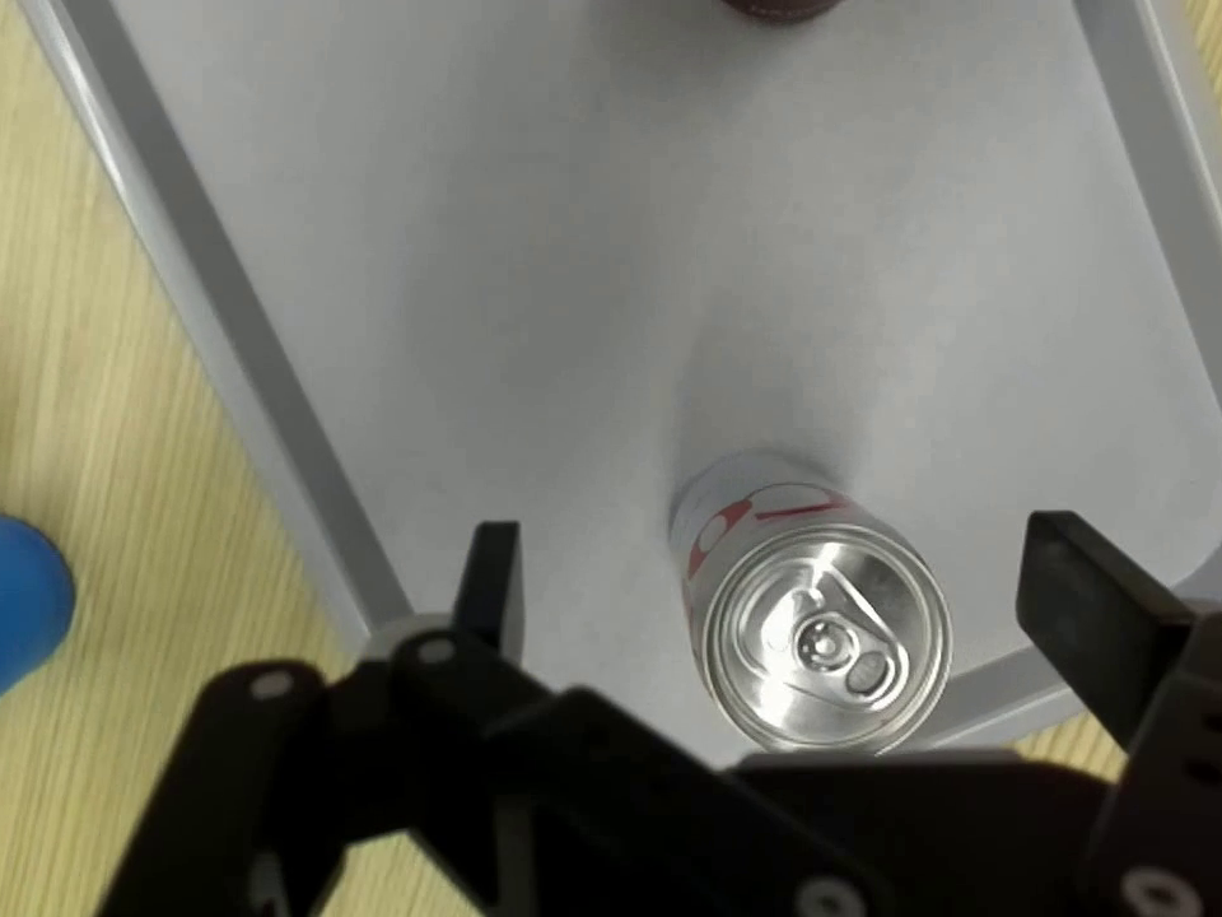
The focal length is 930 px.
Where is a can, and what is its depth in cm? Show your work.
Pixel: (819, 619)
Edges: (690, 629), (932, 575)
Apparent size = sqrt((932 - 690)**2 + (629 - 575)**2) = 248 px
Actual size ~ 5.6 cm
Depth = focal length * actual size / apparent size = 930 * 5.6 / 248 = 21.0 cm
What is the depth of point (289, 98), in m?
0.290
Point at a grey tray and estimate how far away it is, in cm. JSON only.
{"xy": [581, 243], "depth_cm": 29.6}
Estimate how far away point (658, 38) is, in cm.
28.7
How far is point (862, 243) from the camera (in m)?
0.295
